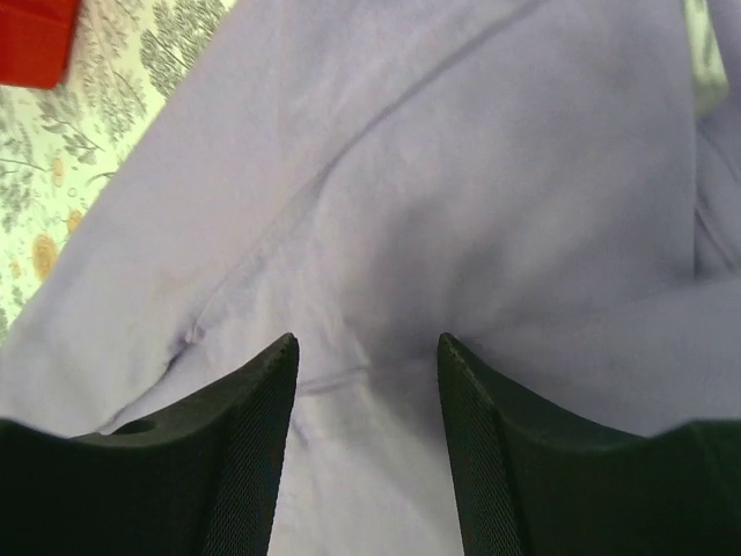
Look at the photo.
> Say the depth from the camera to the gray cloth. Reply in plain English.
Roughly 0.132 meters from the viewpoint.
